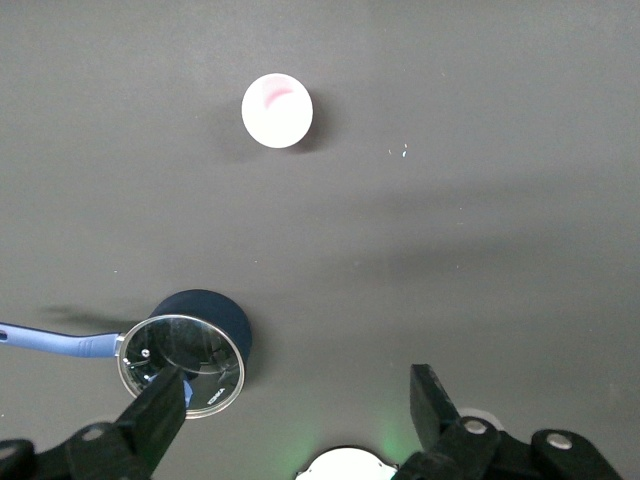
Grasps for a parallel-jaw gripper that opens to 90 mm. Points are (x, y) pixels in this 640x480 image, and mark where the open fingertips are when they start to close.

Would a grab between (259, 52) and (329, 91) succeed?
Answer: No

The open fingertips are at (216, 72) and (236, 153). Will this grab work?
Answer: No

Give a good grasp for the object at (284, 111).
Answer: [[277, 69], [285, 148]]

